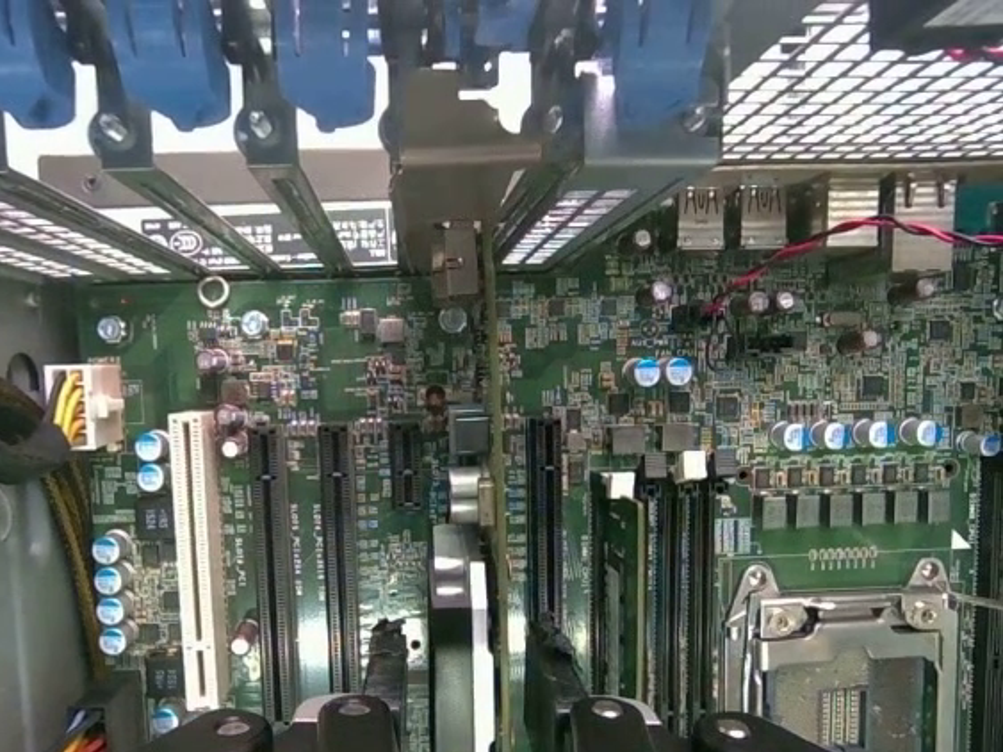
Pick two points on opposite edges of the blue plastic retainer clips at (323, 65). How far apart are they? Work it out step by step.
True size ~ 1.2 cm
Endpoints: (279, 68), (372, 62)
Apparent size = sqrt((372 - 279)**2 + (68 - 62)**2) = 93 px
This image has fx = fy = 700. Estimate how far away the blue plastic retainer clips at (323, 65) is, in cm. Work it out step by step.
Depth = focal length * true size / apparent size = 700 * 1.2 / 93 = 9.0 cm
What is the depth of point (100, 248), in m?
0.155
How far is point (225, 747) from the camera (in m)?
0.094
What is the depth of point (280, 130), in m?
0.097
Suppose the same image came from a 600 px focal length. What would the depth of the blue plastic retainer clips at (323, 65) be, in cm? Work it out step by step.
Depth = focal length * true size / apparent size = 600 * 1.2 / 93 = 7.7 cm
